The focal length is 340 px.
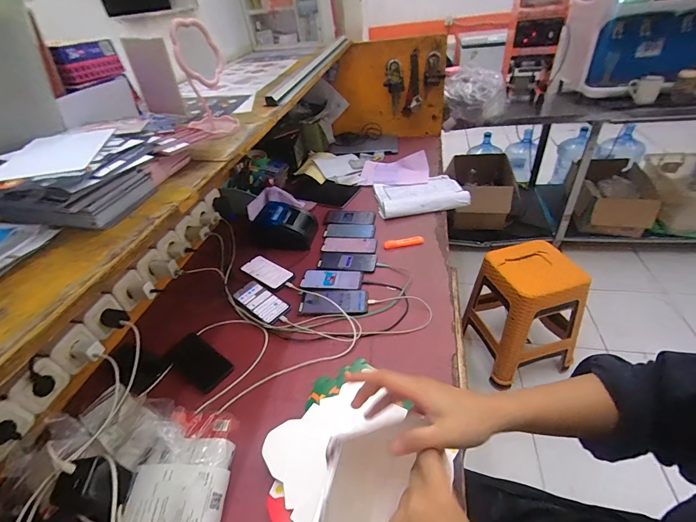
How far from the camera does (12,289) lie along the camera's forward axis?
0.34 metres

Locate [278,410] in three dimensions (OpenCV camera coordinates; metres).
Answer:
(-0.136, 0.292, 0.660)

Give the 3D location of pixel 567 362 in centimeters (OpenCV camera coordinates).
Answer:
(97.3, 44.8, 149.9)

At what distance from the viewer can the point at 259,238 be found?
1089 mm

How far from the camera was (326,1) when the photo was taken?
53.71 inches

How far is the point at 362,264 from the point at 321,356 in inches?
12.42

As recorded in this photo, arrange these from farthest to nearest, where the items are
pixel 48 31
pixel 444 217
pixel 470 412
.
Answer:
1. pixel 444 217
2. pixel 48 31
3. pixel 470 412

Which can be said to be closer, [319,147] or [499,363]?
[499,363]

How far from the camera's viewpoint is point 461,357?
2.341 ft

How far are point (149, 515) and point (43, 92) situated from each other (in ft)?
2.11

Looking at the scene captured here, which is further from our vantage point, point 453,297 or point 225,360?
point 453,297

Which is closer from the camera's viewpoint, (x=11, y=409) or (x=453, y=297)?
(x=11, y=409)

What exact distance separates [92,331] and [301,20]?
1395 mm

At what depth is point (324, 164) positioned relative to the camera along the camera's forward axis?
1.48 meters

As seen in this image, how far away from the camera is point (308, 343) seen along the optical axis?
2.524ft

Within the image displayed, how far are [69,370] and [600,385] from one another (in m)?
0.87

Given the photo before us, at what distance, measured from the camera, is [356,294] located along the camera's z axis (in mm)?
877

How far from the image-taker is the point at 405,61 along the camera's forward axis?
1.60m

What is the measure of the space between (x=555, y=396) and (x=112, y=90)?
2.749 ft

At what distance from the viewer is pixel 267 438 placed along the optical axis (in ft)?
1.89

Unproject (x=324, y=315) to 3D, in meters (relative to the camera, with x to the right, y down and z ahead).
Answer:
(-0.058, 0.132, 0.818)

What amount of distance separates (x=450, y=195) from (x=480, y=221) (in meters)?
1.13

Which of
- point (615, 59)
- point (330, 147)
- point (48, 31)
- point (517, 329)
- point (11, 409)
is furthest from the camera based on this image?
point (615, 59)
